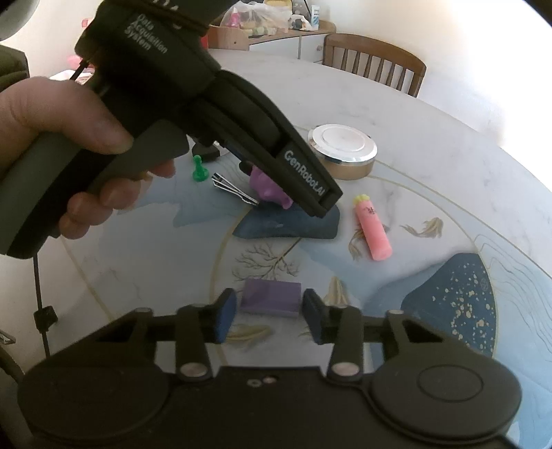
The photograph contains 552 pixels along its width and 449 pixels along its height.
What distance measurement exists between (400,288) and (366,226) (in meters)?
0.057

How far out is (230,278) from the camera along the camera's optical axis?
18.1 centimetres

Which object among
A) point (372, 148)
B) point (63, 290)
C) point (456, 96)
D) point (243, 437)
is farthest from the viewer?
point (456, 96)

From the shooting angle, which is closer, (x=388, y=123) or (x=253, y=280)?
(x=253, y=280)

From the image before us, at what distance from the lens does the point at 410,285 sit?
177mm

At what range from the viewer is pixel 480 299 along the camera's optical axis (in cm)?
16.5

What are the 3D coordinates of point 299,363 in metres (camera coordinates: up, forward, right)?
(-0.079, 0.146, 0.018)

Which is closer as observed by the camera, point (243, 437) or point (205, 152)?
point (243, 437)

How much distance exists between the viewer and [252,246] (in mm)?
198

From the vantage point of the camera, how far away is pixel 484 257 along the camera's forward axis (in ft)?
0.628

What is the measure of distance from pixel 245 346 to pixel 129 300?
9.4 cm

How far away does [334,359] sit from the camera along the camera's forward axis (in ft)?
0.202

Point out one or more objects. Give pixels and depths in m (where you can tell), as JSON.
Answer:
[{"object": "toy", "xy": [267, 187]}, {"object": "green pawn", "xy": [198, 169], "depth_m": 0.243}, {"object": "purple block", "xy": [270, 299], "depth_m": 0.161}]

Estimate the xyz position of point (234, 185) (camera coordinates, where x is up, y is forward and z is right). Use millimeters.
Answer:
(47, 236, -35)

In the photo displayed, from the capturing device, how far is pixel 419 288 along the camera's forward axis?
6.90 inches

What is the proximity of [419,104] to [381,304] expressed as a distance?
43.8 centimetres

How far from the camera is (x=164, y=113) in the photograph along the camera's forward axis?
0.317 ft

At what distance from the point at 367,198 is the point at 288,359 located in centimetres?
14.6
